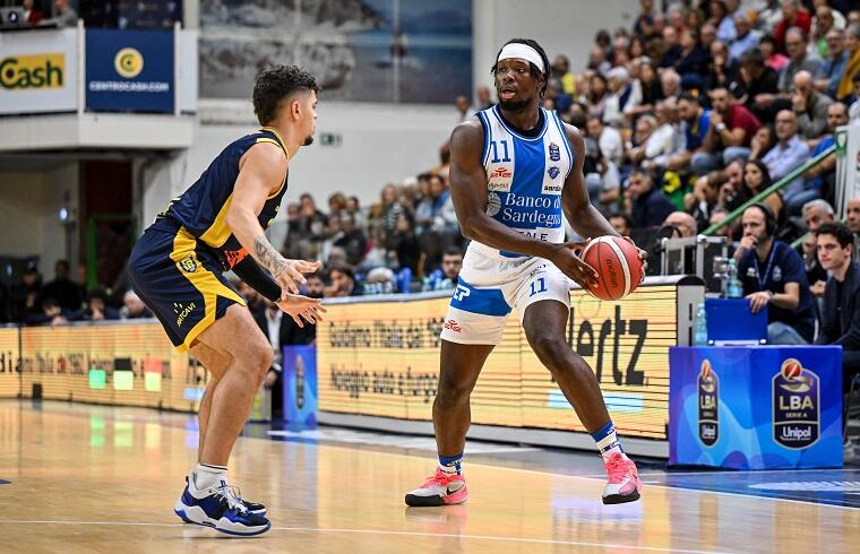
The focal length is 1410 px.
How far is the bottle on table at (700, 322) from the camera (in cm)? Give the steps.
Edge pixels: (700, 301), (700, 345)
Physical size: about 29.7 cm
Apparent size = 345 - 301 = 44 px
Distance = focal length * physical size / apparent size = 1410 * 29.7 / 44 = 951.8 cm
